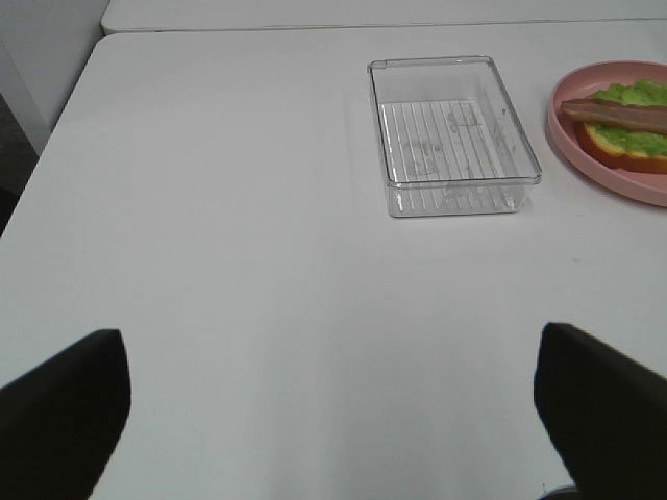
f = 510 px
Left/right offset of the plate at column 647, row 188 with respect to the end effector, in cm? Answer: 28.3 centimetres to the right
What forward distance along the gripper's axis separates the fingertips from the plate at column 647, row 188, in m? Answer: 0.335 metres
